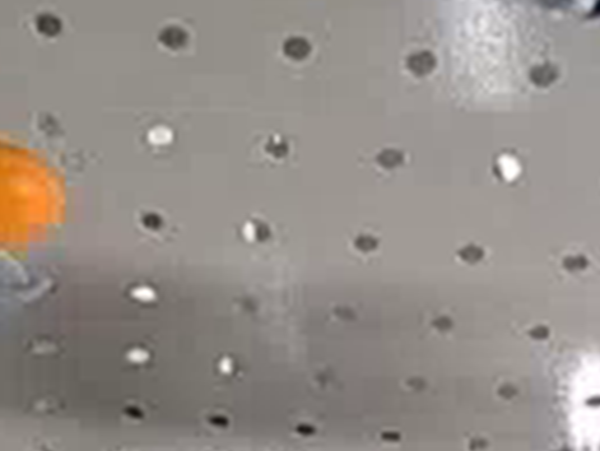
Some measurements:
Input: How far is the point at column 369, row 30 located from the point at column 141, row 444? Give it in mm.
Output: Approximately 175 mm.
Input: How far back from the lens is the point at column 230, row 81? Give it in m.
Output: Approximately 0.245 m.
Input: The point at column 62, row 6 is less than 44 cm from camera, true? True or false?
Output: True.
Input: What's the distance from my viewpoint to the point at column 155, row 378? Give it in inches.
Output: Approximately 12.6 in.
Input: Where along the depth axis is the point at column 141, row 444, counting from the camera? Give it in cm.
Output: Approximately 34.4 cm.
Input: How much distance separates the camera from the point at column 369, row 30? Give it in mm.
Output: Approximately 238 mm.
